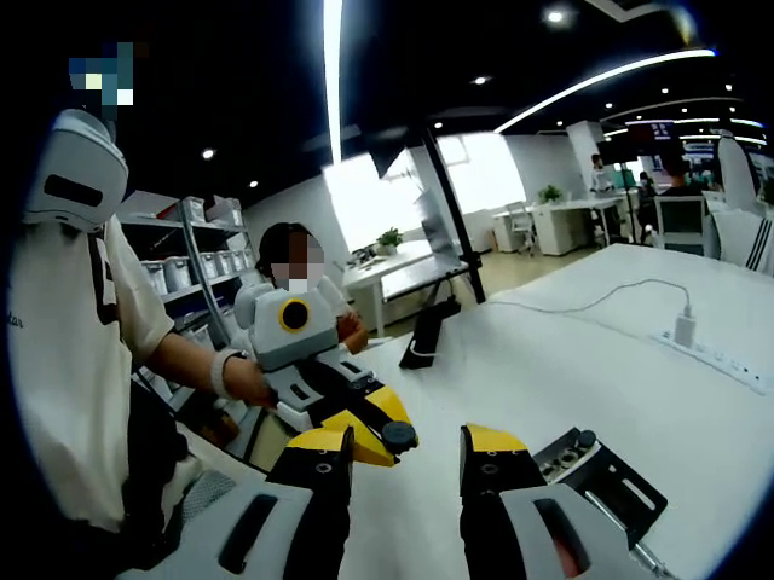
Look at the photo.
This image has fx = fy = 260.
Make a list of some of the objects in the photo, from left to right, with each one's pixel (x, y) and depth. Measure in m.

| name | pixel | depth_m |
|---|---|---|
| white storage bin | [200, 336] | 1.365 |
| white storage bin | [209, 266] | 1.850 |
| white storage bin | [224, 264] | 2.105 |
| white storage bin | [225, 212] | 2.364 |
| white storage bin | [237, 257] | 2.543 |
| green potted plant | [388, 242] | 3.444 |
| white desk | [409, 253] | 2.894 |
| black stand | [468, 255] | 0.886 |
| white office chair | [521, 221] | 3.981 |
| green potted plant | [549, 193] | 3.475 |
| white desk | [558, 233] | 3.256 |

